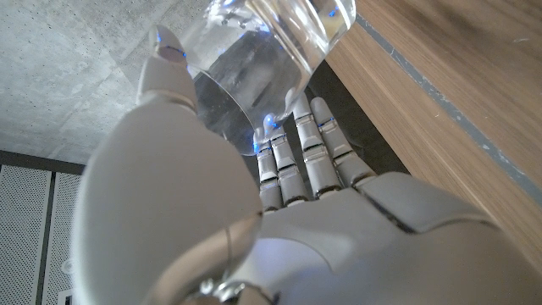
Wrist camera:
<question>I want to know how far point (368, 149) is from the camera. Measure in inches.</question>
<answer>About 18.6 inches</answer>
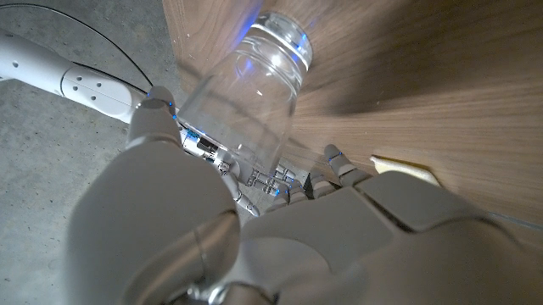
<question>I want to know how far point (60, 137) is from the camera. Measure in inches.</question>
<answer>About 27.1 inches</answer>
